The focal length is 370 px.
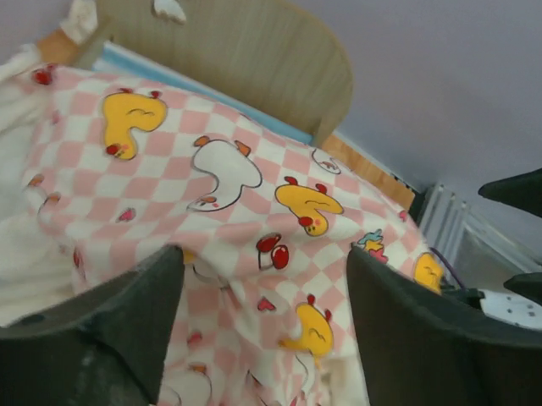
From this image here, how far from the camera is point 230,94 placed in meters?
0.585

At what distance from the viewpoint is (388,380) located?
0.308 feet

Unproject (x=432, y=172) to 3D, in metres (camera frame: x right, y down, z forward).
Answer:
(0.336, -0.064, 0.765)

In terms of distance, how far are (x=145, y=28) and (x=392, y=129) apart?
486 millimetres

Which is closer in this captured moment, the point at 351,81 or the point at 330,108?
the point at 351,81

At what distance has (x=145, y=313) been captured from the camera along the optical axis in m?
0.097

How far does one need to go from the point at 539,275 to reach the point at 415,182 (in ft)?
1.799

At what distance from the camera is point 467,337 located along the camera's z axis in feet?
0.199

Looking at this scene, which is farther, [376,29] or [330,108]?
[376,29]

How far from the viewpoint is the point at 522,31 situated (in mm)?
512

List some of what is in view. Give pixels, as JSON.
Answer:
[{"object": "cushion", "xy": [240, 186]}]

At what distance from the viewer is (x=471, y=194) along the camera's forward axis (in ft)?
2.477

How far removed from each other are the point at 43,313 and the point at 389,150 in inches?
30.51

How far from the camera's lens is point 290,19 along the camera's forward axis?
0.447 metres

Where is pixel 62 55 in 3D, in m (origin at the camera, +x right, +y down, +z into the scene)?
(-0.352, -0.249, 0.610)

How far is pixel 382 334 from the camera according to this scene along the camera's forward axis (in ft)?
0.324

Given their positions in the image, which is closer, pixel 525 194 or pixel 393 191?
pixel 525 194

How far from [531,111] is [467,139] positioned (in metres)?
0.109
